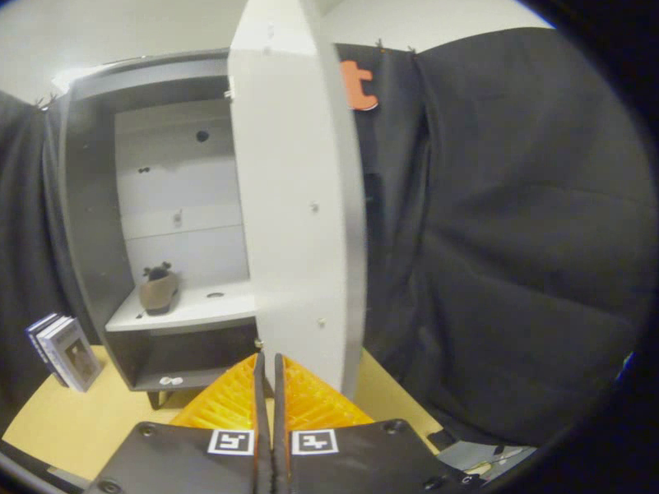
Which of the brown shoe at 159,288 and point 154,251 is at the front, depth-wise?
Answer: The brown shoe at 159,288.
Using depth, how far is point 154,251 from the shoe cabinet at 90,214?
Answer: 105 mm.
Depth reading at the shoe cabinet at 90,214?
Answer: 164 mm.
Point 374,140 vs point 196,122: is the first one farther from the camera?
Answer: Yes.
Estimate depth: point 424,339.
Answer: 440 mm.
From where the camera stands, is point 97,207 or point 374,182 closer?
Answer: Point 97,207.
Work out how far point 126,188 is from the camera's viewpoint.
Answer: 231 mm.
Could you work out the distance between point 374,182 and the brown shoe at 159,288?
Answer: 332 mm.
